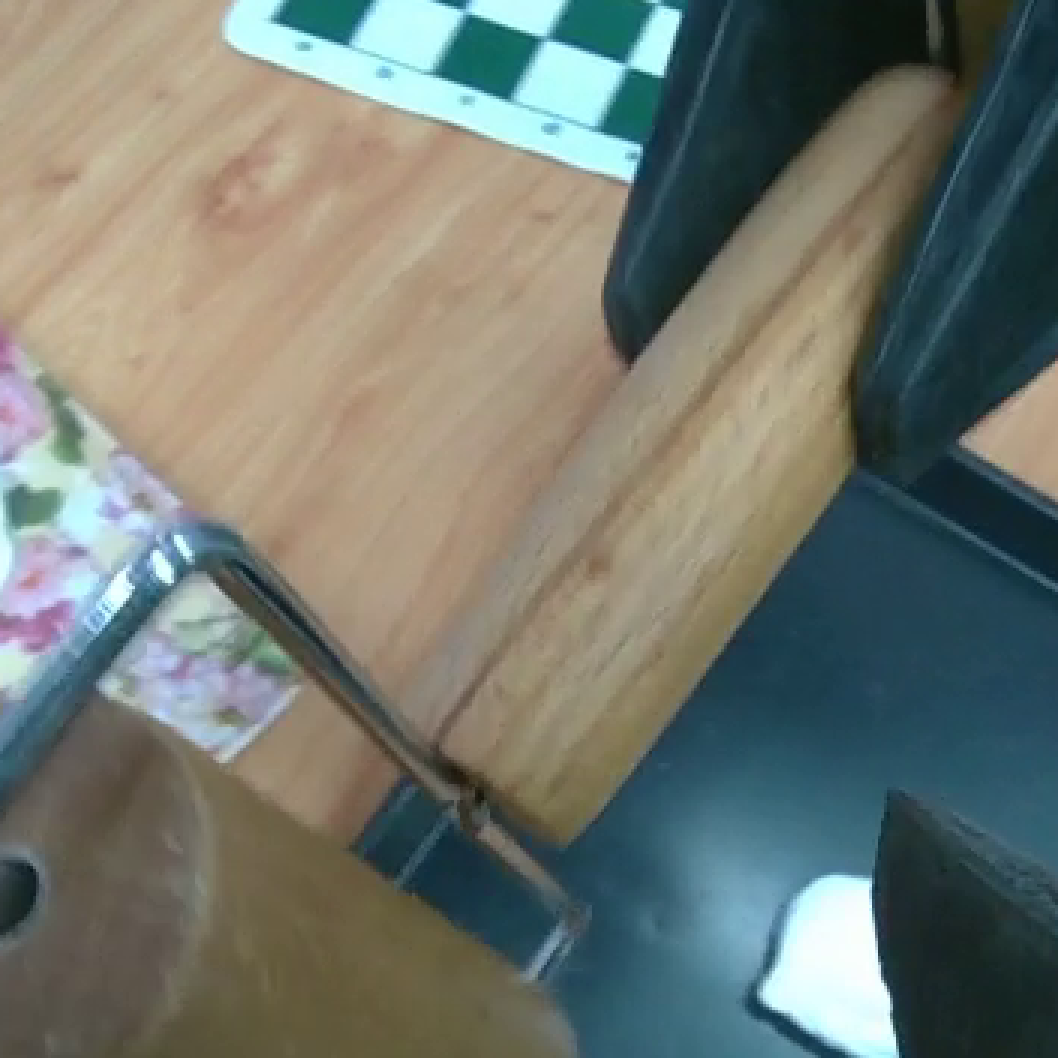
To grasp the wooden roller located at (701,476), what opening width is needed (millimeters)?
24 mm
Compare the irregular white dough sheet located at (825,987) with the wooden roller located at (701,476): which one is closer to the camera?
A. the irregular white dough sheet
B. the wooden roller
B.
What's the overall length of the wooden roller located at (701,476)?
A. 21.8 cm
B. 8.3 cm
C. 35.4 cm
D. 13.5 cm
B.
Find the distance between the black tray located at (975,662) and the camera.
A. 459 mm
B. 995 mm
A.
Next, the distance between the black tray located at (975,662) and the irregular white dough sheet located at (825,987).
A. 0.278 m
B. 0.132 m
B.
